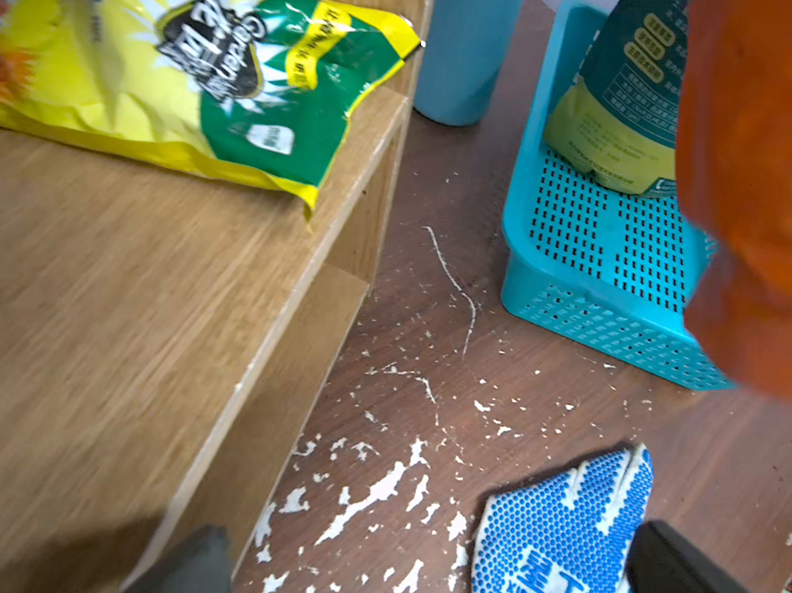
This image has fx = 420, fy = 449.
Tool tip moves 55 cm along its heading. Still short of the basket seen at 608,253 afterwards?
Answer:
no
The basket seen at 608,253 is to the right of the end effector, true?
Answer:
yes
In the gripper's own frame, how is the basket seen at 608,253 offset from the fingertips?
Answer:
18.5 cm right; 5.9 cm down; 33.6 cm forward
